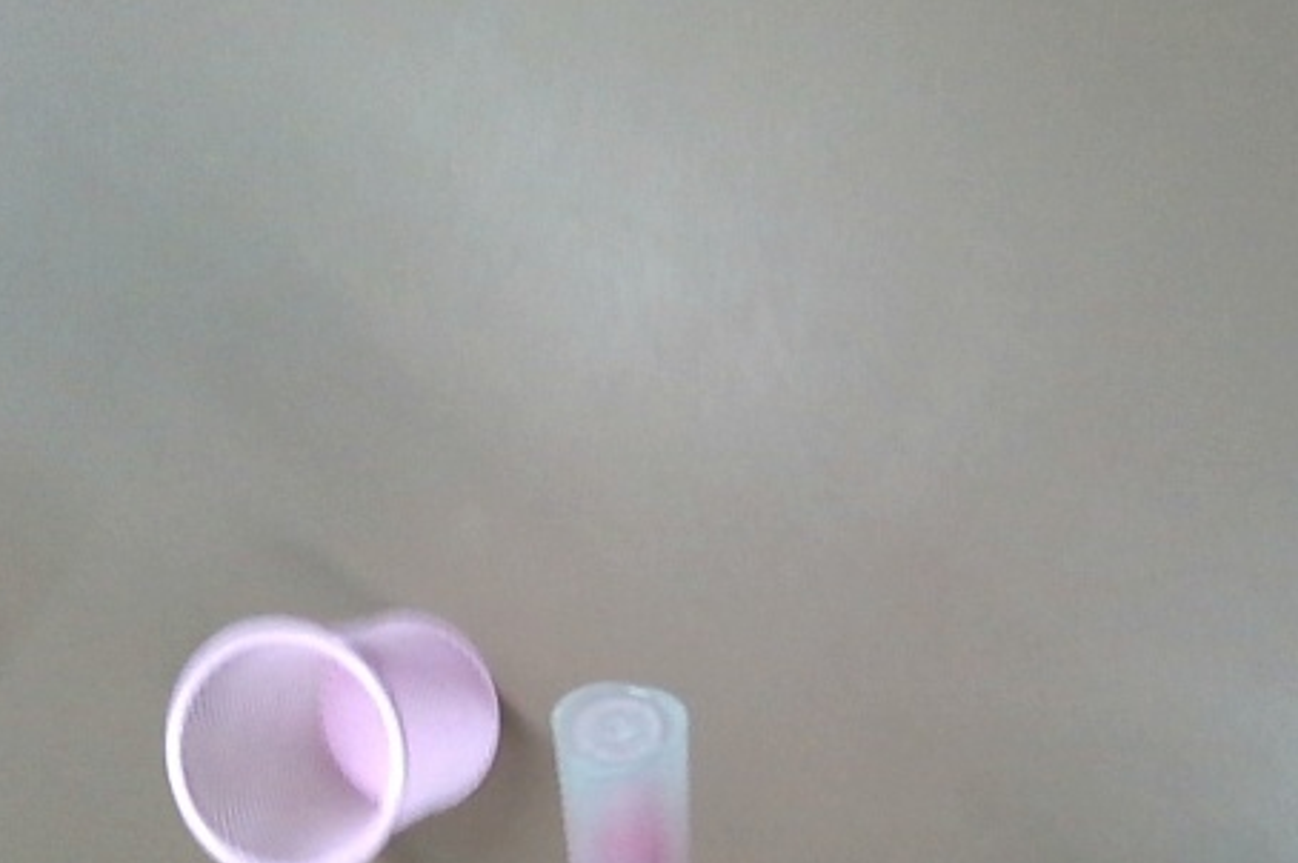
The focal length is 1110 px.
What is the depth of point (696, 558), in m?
0.45
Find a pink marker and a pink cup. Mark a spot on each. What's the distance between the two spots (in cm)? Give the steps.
Pink marker: at (624, 738), depth ~ 12.3 cm
Pink cup: at (318, 738), depth ~ 46.8 cm
Gap across the image ~ 16.4 cm
Depth gap = 46.8 - 12.3 = 34.5 cm
Distance = sqrt(gap across the image**2 + depth gap**2) = sqrt(16.4**2 + 34.5**2) = 38.2 cm
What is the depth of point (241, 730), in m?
0.42
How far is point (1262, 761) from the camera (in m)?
0.41
